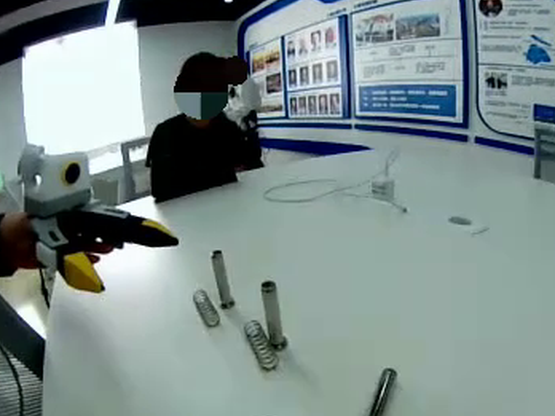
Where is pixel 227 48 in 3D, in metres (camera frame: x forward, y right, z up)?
(4.542, -0.798, 2.367)

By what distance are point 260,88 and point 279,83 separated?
47.7 centimetres

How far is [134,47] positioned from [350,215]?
14.783ft

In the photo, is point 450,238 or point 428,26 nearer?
point 450,238

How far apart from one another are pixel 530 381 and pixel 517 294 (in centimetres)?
13.3

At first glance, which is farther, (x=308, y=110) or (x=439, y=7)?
(x=308, y=110)

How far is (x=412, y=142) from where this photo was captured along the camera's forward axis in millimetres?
2531

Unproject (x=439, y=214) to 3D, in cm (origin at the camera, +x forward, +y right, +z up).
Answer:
(53.1, 27.5, -0.4)

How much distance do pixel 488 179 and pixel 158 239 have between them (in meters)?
0.833

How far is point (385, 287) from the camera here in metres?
0.326

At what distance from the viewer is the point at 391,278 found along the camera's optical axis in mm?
344

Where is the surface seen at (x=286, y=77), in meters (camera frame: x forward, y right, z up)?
(3.788, 0.058, 1.559)

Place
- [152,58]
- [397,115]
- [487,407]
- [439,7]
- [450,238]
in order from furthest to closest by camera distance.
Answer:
1. [152,58]
2. [397,115]
3. [439,7]
4. [450,238]
5. [487,407]

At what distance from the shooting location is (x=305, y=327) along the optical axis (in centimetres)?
28.0

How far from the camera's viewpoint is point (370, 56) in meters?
2.645

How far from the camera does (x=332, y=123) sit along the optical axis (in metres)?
3.312

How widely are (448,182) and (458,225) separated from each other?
1.048ft

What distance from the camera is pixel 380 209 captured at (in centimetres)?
57.3

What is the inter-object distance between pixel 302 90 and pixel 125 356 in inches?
143.95

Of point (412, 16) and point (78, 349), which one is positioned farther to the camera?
point (412, 16)

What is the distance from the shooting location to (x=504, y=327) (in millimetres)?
234

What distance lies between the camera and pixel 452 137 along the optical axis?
86.40 inches

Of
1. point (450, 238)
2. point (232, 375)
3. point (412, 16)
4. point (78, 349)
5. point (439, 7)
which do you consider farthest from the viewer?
point (412, 16)
